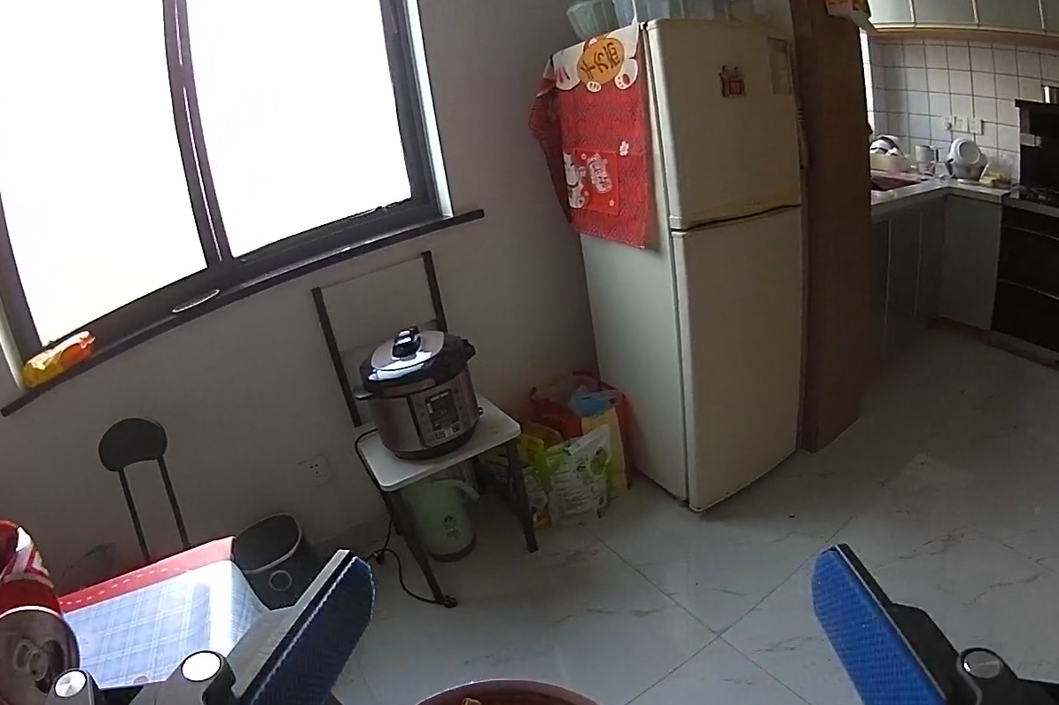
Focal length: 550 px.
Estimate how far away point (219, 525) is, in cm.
135.2
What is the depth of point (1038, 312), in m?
1.979
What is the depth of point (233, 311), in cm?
122.0
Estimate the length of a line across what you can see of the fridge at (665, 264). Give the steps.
Real size ≈ 63.6 cm
Opposite edges: (585, 266), (802, 262)
Size in the image = sqrt((802 - 585)^2 + (266 - 262)^2) = 217 px
